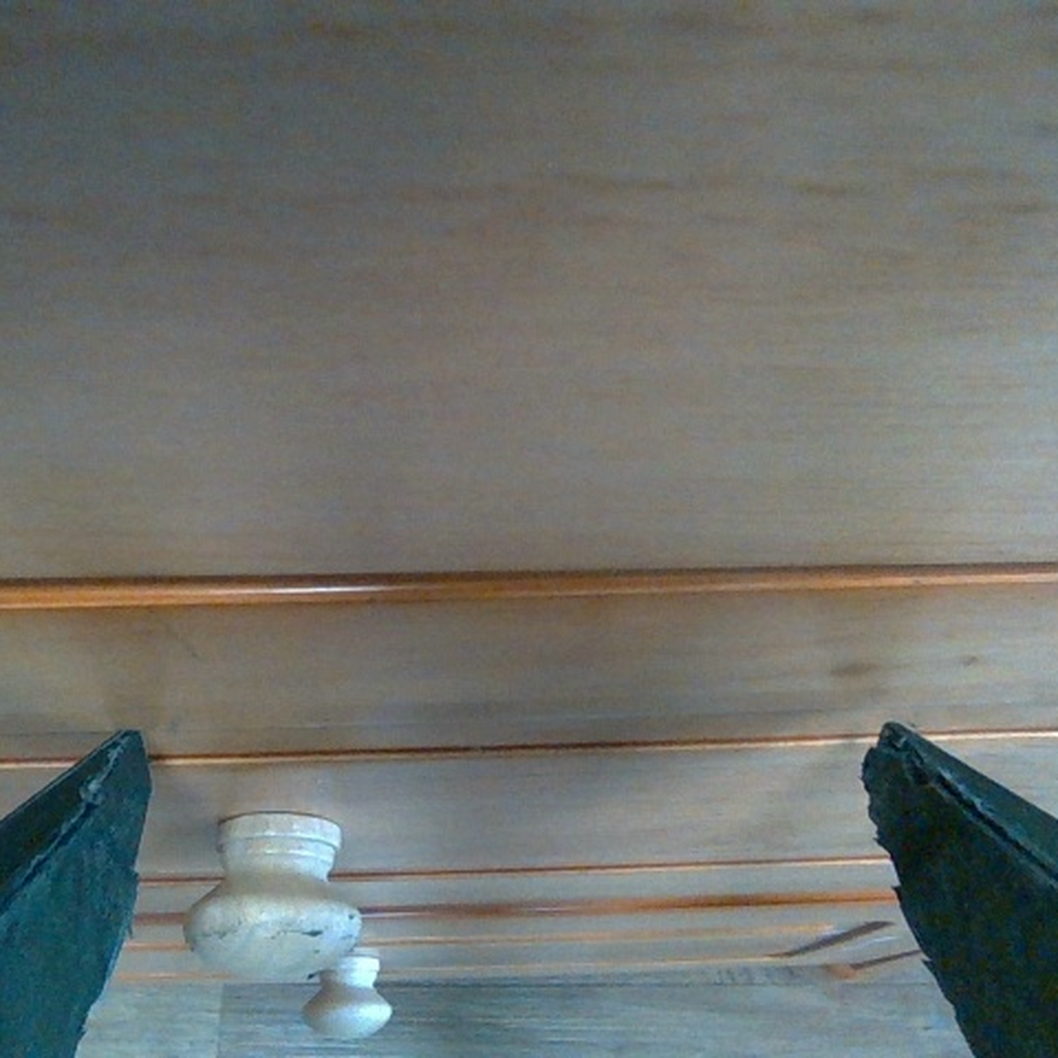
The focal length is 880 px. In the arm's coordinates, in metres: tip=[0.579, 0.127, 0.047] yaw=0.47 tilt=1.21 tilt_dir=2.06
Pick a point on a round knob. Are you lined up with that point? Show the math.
Round knob: at (276, 891)
Where the gripper would land, going straight down: (491, 736)
Offset right in the picture ≈ -0.027 m
Offset up in the picture ≈ -0.010 m
Picture right, in the arm's axes = (cos(yaw), sin(yaw)) = (cos(0.47), sin(0.47)) = (0.892, 0.453)
Picture up, in the arm's axes = (-sin(yaw), cos(yaw)) = (-0.453, 0.892)
Move = offset right · picture right + offset up · picture up = -0.027 · (0.892, 0.453) + (-0.010) · (-0.453, 0.892) = (-0.020, -0.021) m
New position = tip + move = (0.579, 0.127) + (-0.020, -0.021) = (0.559, 0.106) m
Length of the move = √((-0.020)² + (-0.021)²) = 0.029 m
Lined up (within 0.02 m)? 0.029 ≥ 0.02, so no
